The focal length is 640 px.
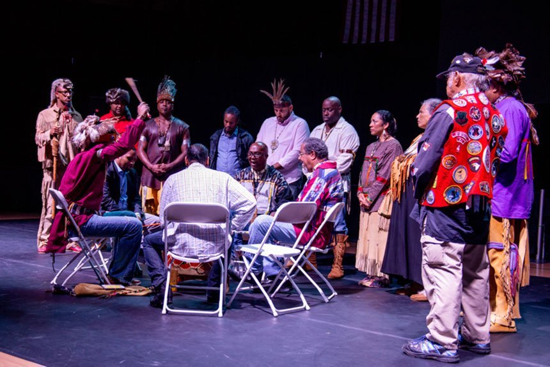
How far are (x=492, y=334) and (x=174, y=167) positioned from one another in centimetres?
383

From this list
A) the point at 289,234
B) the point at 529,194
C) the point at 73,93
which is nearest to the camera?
the point at 529,194

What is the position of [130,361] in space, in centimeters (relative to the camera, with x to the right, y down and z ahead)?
(-70, 86, 309)

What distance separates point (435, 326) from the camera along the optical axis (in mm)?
3260

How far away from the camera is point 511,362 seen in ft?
10.8

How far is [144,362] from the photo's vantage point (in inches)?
121

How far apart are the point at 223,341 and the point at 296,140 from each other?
3274 mm

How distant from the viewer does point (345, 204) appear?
617 cm

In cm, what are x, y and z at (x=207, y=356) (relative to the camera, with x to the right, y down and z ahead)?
(-34, 87, 321)

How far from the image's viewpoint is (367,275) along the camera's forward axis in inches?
218

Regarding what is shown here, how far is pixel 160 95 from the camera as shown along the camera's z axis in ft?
22.5

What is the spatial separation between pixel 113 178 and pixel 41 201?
6.10 m

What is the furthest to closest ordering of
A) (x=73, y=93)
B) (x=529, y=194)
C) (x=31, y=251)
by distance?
(x=73, y=93)
(x=31, y=251)
(x=529, y=194)

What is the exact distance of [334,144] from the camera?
621 centimetres

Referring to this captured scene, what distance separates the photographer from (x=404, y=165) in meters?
4.79

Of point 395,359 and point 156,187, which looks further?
point 156,187

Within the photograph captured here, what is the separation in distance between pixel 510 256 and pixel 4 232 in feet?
20.4

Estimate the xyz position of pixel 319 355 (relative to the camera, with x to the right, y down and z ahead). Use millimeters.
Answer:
(230, 890, 3299)

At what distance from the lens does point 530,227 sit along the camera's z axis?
7484mm

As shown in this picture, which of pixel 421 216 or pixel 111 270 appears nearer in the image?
pixel 421 216

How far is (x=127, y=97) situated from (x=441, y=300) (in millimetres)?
4260

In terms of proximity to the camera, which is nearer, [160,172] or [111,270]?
[111,270]

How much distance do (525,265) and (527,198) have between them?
520 millimetres
